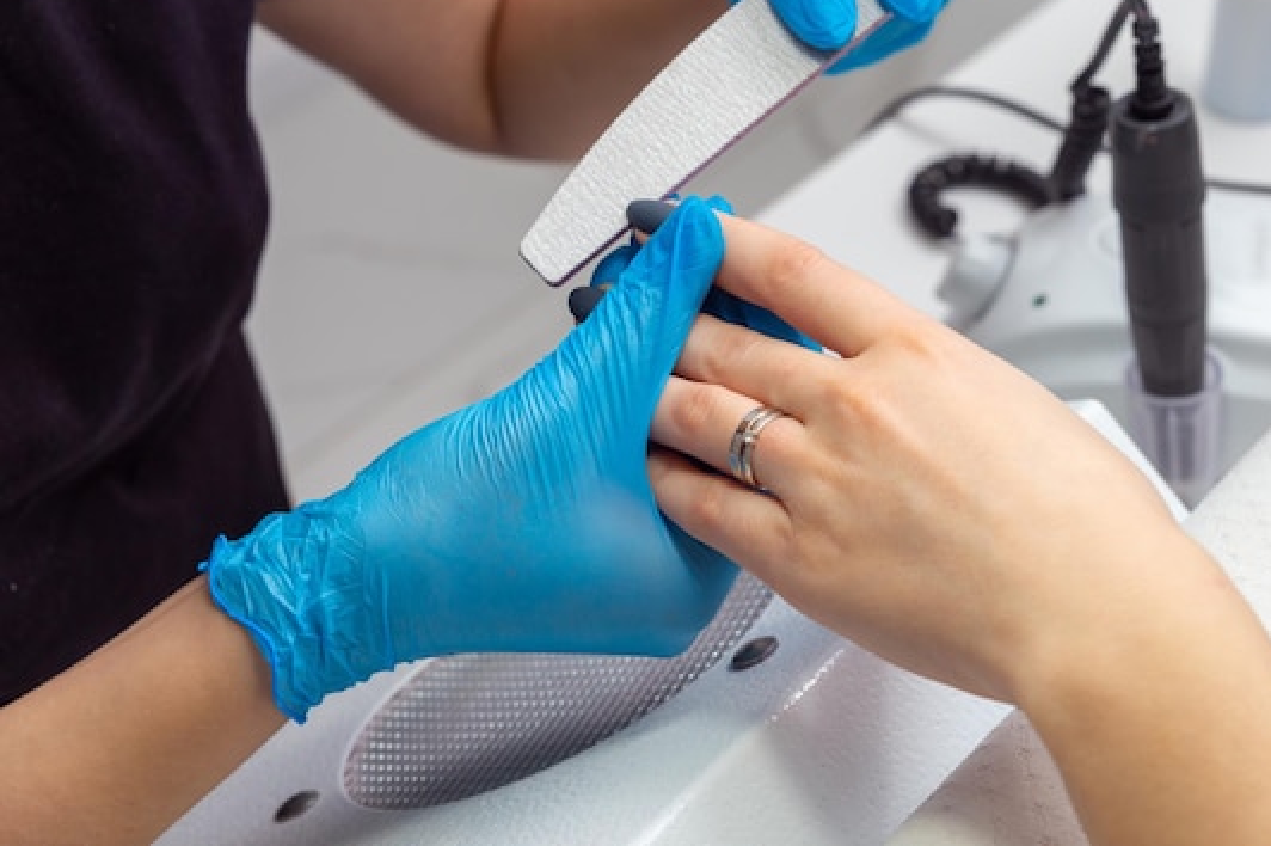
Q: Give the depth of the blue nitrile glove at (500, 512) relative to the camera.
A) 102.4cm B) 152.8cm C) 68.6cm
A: C)
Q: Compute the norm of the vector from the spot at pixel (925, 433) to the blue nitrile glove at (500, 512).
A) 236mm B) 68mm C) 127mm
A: C)
